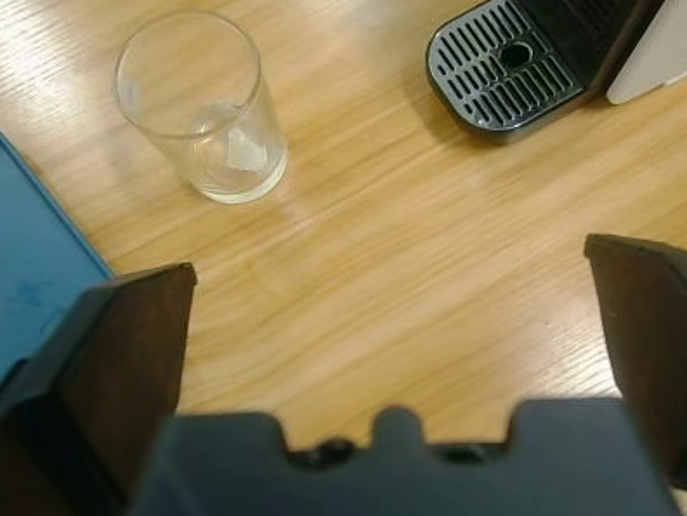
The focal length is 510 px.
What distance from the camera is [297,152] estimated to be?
0.335 m

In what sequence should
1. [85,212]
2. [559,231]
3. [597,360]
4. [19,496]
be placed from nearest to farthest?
[19,496], [597,360], [559,231], [85,212]

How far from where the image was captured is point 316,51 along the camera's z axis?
35.5cm

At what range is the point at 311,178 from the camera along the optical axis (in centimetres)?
32.9

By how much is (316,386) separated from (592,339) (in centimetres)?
16.1

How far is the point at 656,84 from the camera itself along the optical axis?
0.314 m

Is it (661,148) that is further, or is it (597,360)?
(661,148)

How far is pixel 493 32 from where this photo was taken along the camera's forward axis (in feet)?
1.047

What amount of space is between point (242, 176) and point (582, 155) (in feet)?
0.678

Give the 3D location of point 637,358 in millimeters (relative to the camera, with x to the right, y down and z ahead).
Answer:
(56, 19, 93)

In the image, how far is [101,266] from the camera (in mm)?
317

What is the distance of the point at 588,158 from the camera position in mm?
315

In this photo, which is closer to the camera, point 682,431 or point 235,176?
point 682,431

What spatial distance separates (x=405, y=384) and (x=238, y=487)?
24.6 centimetres

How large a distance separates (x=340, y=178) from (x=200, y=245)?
95mm

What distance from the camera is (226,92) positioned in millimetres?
346

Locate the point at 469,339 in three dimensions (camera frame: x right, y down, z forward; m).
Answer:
(0.073, 0.047, 0.290)
